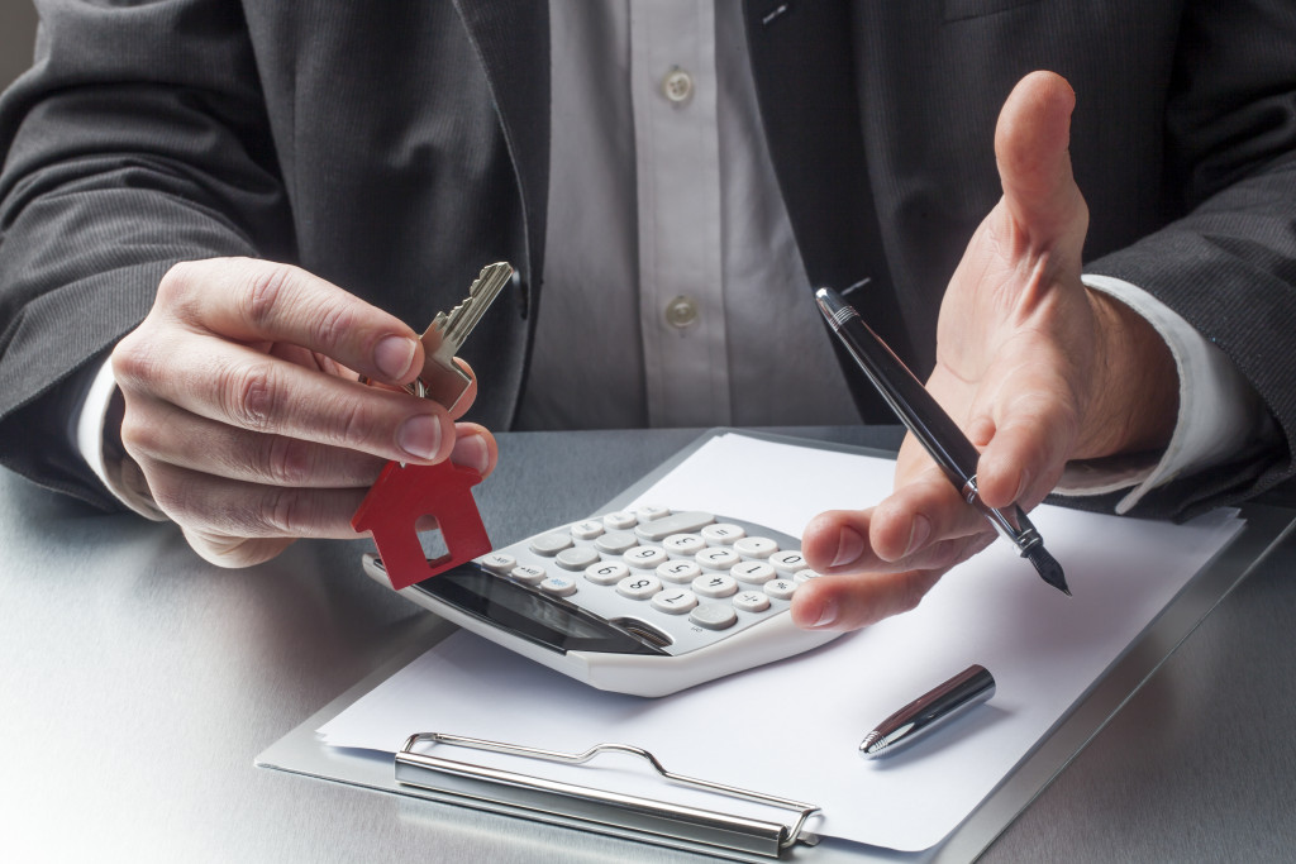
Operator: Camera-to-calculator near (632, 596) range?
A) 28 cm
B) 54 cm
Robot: B
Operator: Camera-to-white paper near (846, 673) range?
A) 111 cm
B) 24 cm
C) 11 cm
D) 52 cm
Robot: D
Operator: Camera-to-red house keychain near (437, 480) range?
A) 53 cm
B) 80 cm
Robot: A
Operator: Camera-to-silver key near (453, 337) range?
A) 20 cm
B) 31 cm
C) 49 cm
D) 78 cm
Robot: C
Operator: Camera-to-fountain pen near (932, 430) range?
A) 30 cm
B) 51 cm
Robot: B
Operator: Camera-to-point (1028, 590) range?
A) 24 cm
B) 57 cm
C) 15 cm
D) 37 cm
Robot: B
